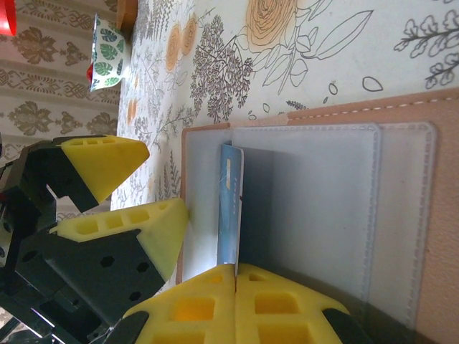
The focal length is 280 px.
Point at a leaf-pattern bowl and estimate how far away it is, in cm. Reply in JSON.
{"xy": [110, 56], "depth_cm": 42.5}
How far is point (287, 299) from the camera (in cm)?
7.2
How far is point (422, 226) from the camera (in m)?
0.061
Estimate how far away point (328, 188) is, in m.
0.084
